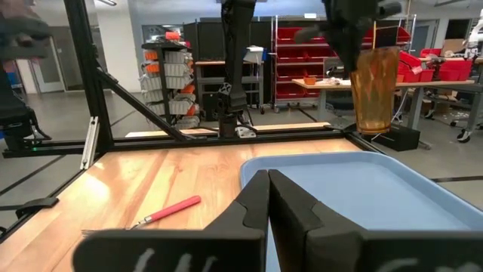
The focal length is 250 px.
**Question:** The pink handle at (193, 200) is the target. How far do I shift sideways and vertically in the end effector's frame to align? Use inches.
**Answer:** Left: 3.9 inches and down: 8.0 inches

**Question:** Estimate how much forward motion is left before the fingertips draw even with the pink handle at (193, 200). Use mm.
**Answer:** Approximately 274 millimetres

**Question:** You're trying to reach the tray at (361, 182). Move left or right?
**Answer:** Right

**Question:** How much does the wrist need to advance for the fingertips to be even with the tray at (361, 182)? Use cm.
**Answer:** Approximately 32.7 centimetres

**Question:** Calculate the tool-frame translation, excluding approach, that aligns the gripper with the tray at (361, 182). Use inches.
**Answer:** Right: 8.8 inches and down: 7.8 inches

